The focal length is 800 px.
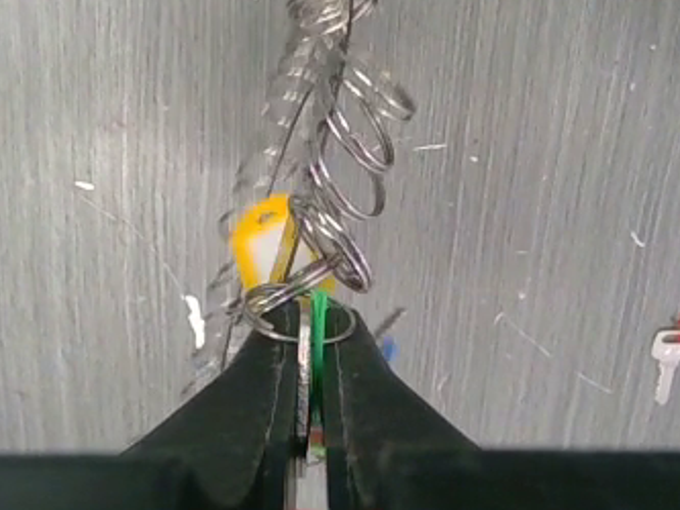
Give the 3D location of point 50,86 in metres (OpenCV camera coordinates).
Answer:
(-0.133, -0.077, 0.361)

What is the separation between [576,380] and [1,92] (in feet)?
1.162

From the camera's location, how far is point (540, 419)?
490 millimetres

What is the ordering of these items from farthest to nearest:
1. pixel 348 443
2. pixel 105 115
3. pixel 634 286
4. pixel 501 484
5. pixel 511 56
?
1. pixel 634 286
2. pixel 511 56
3. pixel 105 115
4. pixel 348 443
5. pixel 501 484

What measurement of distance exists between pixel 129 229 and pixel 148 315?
0.158 feet

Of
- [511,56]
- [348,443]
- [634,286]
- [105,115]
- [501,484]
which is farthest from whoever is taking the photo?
[634,286]

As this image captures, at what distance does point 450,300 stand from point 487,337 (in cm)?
3.4

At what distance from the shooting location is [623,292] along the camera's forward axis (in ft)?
1.532

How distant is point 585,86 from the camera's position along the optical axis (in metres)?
0.412

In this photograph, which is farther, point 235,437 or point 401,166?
point 401,166

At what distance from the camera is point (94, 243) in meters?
0.394

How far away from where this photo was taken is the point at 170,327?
1.378ft

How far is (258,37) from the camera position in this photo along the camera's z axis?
37.1 centimetres

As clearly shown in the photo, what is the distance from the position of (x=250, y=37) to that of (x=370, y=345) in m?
0.280

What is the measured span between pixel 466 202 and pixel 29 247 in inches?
8.77

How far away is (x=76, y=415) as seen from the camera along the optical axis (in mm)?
429

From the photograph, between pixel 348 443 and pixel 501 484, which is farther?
pixel 348 443

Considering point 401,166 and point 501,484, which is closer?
point 501,484

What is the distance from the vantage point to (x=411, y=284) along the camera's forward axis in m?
0.438

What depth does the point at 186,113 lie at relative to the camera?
0.378 metres

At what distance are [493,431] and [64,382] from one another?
0.817 feet

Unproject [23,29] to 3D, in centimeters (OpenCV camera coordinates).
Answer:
(-14.1, -10.0, 34.9)

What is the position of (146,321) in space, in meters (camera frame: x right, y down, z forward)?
(-0.101, 0.034, 0.415)
